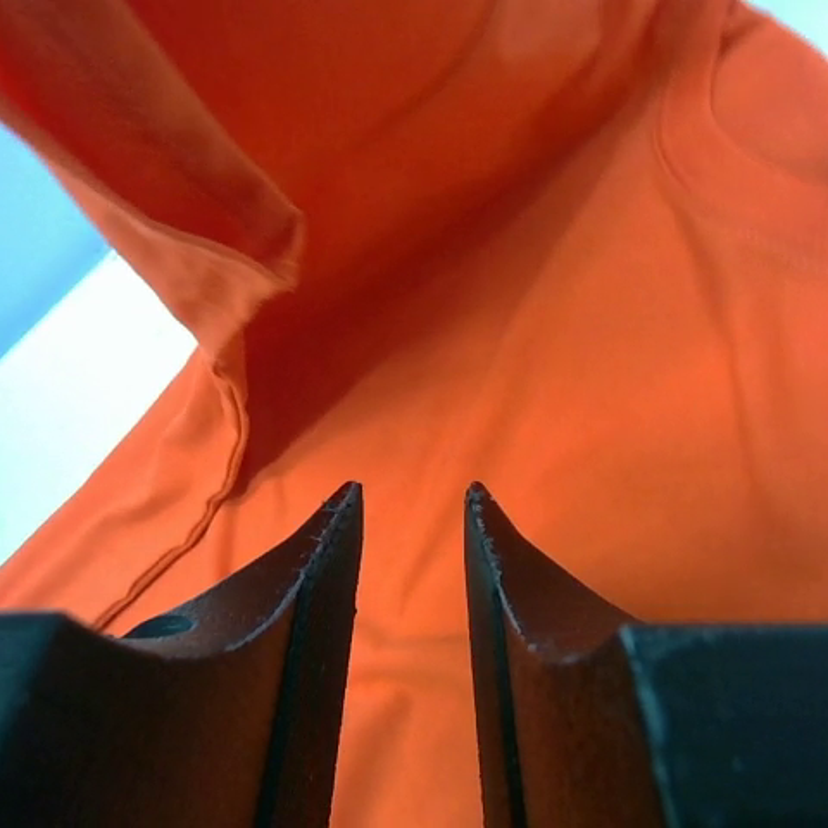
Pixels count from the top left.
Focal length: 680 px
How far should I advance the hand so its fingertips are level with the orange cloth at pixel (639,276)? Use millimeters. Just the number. 104
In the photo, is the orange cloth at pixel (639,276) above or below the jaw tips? Above.
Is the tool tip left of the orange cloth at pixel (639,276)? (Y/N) Y.
